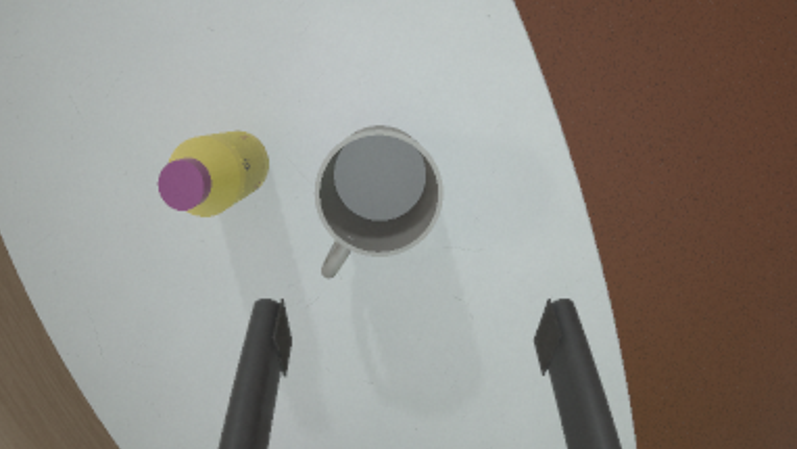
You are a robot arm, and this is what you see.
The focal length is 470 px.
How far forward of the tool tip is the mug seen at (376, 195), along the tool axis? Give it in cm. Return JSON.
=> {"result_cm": 20.9}
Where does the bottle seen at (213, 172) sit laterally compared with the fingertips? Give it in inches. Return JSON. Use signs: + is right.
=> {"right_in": -4.5}
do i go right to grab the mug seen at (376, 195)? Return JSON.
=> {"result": false}
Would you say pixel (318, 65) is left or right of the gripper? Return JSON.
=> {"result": "left"}
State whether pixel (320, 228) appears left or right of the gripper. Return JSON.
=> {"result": "left"}
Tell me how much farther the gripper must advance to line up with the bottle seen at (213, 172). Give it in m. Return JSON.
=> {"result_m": 0.136}
